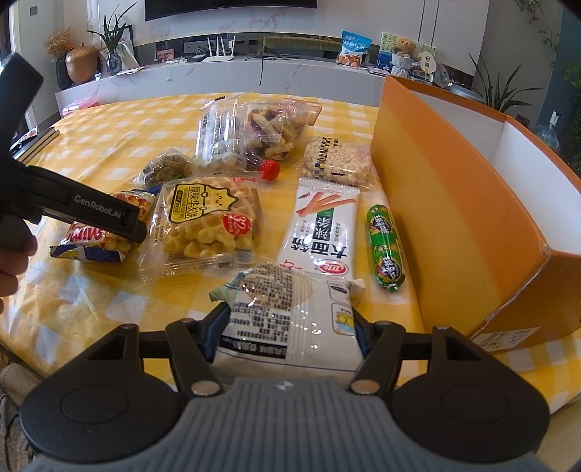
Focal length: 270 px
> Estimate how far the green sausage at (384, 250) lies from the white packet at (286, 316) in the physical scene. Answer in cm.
12.6
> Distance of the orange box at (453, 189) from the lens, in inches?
5.8
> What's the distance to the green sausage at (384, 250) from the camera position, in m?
0.197
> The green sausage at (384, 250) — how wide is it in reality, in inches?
0.9
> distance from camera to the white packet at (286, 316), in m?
0.098
